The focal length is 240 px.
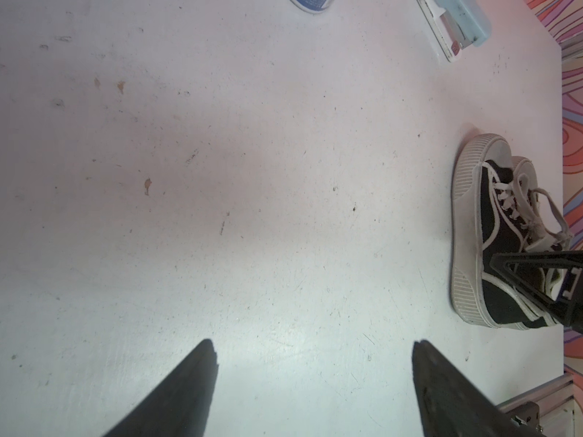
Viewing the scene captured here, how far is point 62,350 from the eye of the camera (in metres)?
0.157

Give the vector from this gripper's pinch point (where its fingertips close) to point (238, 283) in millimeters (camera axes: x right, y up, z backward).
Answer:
(-49, 0, -105)

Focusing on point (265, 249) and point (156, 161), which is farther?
point (265, 249)

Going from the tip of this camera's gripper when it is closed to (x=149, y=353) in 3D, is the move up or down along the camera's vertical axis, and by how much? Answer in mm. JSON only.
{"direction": "down", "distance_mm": 36}

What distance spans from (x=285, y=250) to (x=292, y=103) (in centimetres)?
12.5

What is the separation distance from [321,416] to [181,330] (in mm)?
152

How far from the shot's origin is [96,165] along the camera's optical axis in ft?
0.543

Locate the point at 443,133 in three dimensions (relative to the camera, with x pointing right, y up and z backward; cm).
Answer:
(21.1, 11.0, -32.0)

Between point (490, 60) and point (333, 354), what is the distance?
497 mm

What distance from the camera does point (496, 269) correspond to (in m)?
0.260

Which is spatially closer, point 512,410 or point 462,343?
point 462,343

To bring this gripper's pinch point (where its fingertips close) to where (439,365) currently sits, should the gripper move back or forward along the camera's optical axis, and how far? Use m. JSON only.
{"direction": "back", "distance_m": 0.020}

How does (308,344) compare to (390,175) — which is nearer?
(308,344)

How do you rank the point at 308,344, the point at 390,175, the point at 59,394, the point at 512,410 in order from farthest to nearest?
the point at 512,410 > the point at 390,175 > the point at 308,344 > the point at 59,394

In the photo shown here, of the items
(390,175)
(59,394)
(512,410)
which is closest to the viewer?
(59,394)

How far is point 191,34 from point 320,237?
185 millimetres

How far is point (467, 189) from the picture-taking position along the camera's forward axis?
30.9cm

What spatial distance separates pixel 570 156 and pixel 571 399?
20.34 inches

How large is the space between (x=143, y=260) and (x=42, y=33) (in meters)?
0.140

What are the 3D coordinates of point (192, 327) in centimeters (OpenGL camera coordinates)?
(-7.1, -7.5, -18.6)

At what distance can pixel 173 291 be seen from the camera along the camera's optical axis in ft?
0.595

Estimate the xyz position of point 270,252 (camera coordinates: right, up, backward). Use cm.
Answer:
(-1.7, -2.7, -21.2)

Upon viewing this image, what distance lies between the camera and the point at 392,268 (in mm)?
272

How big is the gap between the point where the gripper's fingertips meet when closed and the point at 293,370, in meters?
0.145

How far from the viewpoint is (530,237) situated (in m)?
0.306

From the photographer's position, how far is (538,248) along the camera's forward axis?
0.291 meters

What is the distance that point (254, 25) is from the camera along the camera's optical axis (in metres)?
0.211
